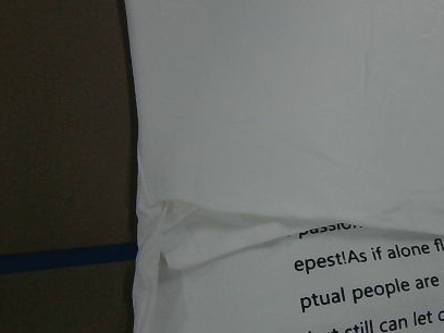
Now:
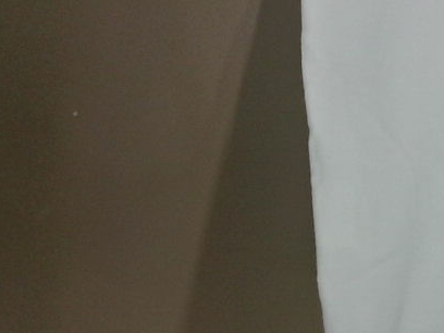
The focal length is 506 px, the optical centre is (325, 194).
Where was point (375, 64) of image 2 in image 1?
out of view
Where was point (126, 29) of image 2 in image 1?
out of view
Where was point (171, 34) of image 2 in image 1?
out of view
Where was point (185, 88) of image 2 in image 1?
out of view
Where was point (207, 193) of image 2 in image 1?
out of view
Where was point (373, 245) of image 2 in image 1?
out of view
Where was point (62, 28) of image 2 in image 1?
out of view
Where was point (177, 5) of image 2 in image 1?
out of view
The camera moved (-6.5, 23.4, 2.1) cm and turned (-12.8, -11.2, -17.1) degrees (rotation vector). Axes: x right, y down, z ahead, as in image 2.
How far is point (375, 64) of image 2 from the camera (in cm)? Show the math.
Same point in image 1: out of view, so can't triangulate
Depth: about 24.9 cm
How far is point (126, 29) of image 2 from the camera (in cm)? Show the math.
Same point in image 1: out of view, so can't triangulate
Depth: about 26.5 cm
